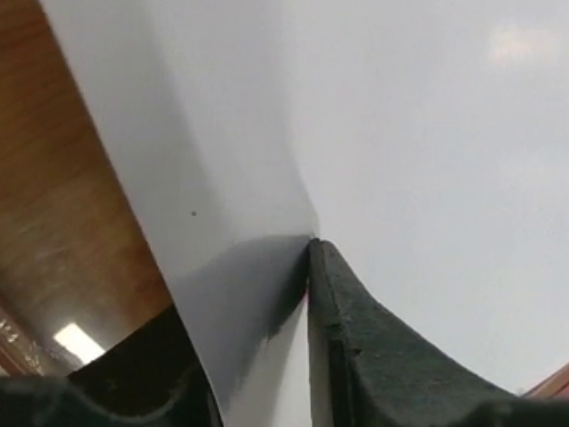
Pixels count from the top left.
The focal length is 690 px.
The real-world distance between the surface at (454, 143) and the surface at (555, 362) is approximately 6.4 inches.
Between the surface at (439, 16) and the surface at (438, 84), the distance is 0.8 inches.
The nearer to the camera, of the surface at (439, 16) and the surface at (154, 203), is the surface at (154, 203).
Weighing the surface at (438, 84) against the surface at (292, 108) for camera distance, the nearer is the surface at (292, 108).
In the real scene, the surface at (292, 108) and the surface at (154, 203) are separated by 1.5 inches, point to point.
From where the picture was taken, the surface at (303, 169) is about 6.6 inches away.
